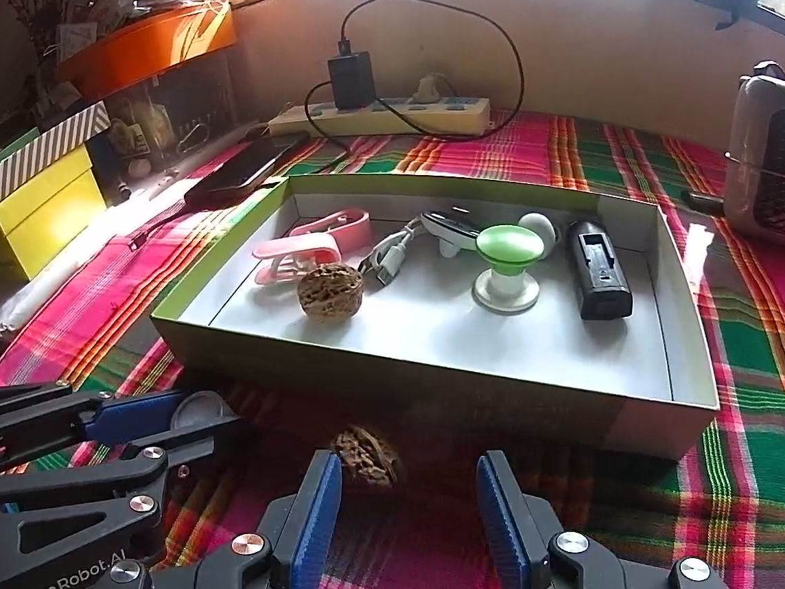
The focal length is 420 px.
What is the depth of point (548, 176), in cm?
31.1
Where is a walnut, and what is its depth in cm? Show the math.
Location: (329, 294)
Opposite edges: (297, 292), (362, 292)
Size in the image = 362 - 297 = 65 px
Real size ≈ 3.1 cm
Distance from the camera = focal length * real size / size in the image = 420 * 3.1 / 65 = 20.0 cm
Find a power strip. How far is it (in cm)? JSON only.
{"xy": [451, 114], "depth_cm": 37.9}
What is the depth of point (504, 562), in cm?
8.5
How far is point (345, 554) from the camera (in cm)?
13.4
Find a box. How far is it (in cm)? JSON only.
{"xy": [386, 359], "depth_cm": 14.3}
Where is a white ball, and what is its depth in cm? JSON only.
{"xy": [535, 223], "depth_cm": 21.4}
